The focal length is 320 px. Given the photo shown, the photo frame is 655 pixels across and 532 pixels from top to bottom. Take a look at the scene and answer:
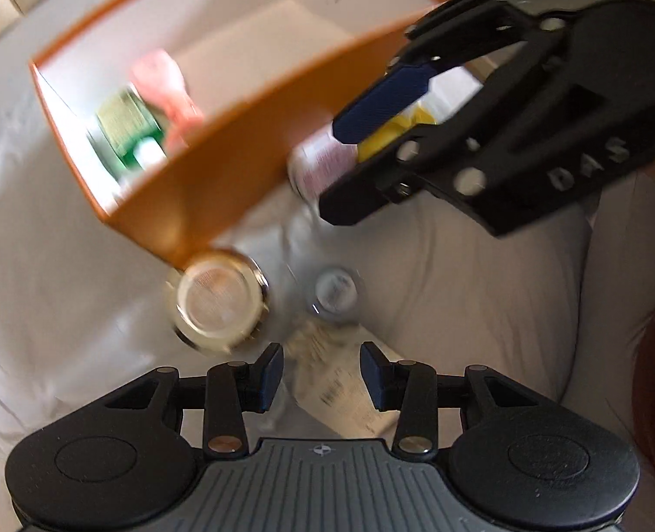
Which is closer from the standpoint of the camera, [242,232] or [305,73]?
[305,73]

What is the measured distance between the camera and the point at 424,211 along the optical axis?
0.833 ft

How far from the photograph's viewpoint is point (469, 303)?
24.6 centimetres

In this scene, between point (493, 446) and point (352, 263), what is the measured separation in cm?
19.0

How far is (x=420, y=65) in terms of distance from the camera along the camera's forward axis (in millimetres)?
106

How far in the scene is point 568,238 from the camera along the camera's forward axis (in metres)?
0.274

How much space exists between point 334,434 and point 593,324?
280 mm

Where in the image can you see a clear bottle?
(335, 293)

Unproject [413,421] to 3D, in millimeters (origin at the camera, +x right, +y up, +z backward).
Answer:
(20, -36, -67)

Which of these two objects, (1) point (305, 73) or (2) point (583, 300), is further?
(2) point (583, 300)

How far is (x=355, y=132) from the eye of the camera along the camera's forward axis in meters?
0.139

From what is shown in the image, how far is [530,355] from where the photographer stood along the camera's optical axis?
249mm

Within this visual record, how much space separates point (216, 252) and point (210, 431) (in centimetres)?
15.9

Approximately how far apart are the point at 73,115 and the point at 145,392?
0.299m

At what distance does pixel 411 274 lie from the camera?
24.3 centimetres

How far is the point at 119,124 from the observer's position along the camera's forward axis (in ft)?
0.686

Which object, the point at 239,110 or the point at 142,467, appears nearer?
the point at 142,467

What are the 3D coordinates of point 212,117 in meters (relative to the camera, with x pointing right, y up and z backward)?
(-0.102, 0.133, -0.253)
